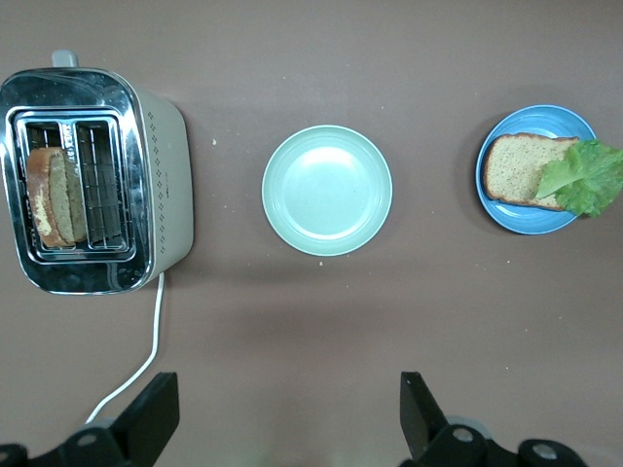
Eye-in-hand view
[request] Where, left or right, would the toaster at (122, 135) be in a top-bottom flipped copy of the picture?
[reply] left
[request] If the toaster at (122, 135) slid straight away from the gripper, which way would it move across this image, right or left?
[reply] left
